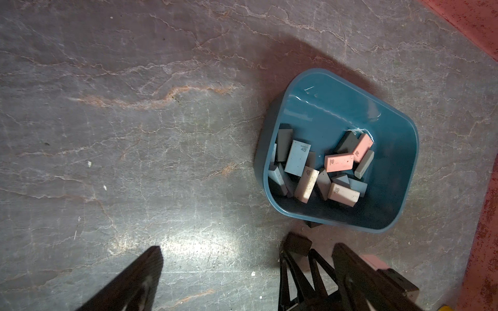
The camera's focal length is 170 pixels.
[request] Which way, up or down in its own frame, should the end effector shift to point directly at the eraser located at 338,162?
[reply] down
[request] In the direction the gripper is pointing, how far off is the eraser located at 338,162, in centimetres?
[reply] 18.2 centimetres
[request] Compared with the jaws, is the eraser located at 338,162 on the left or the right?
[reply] right
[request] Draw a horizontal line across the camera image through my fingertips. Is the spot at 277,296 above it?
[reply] no
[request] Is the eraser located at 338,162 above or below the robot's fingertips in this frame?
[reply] above
